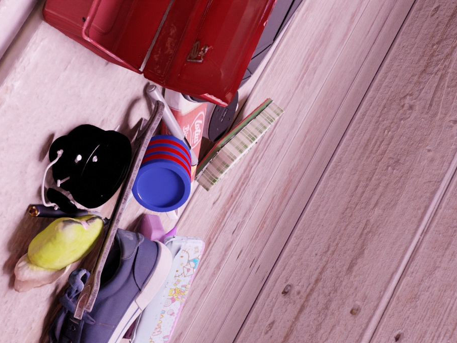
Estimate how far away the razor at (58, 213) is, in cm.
54.6
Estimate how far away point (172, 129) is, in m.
0.612
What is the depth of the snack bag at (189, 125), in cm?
69.5
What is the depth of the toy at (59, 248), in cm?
51.4
